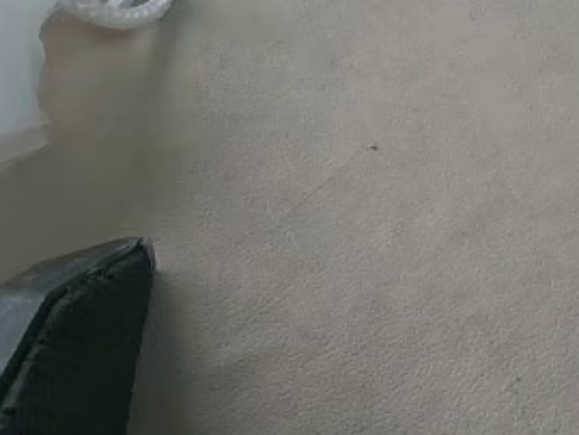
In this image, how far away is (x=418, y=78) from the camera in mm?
124

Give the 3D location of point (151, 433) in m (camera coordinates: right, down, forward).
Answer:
(-0.015, 0.024, 0.096)

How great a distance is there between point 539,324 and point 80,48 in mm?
73

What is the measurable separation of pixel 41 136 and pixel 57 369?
43 millimetres

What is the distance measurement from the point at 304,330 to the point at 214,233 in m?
0.017

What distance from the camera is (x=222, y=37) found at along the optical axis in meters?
0.125

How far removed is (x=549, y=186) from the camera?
116 millimetres

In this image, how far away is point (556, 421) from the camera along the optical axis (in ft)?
0.326

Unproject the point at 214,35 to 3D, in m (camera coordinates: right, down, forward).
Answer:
(-0.011, -0.027, 0.125)

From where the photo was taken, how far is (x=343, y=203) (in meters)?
0.113

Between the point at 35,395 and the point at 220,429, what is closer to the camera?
the point at 35,395

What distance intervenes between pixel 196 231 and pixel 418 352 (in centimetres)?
3.2

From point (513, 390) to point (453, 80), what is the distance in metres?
0.048

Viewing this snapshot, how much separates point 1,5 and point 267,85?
3.8 centimetres

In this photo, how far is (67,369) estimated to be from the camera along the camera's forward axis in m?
0.076

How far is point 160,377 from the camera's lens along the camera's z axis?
0.327ft

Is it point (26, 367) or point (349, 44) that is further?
point (349, 44)

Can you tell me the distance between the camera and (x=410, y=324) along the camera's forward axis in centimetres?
10.5

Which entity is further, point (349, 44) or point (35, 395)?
point (349, 44)

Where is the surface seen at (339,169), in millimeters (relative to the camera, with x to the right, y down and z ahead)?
(7, -7, 115)

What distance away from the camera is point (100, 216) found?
11.0 cm
